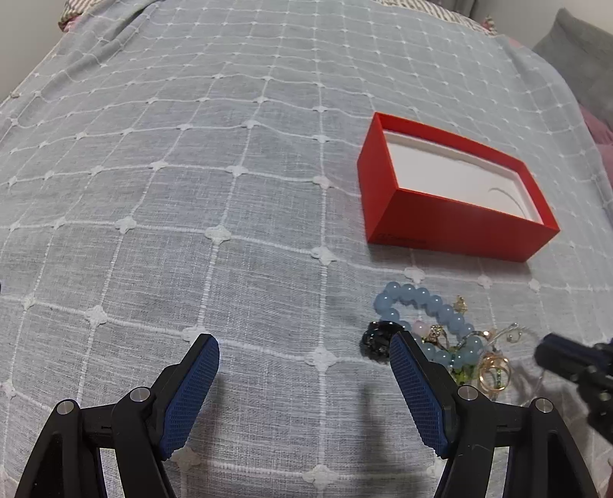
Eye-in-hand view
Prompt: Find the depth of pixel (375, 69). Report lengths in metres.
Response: approximately 0.442 metres

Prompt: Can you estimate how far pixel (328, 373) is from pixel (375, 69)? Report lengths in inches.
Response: approximately 21.0 inches

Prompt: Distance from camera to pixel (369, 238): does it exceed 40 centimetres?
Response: no

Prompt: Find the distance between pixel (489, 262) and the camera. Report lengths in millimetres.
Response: approximately 216 millimetres

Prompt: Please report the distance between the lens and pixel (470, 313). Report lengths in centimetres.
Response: approximately 18.6 centimetres

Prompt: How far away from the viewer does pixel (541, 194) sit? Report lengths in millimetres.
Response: approximately 199 millimetres

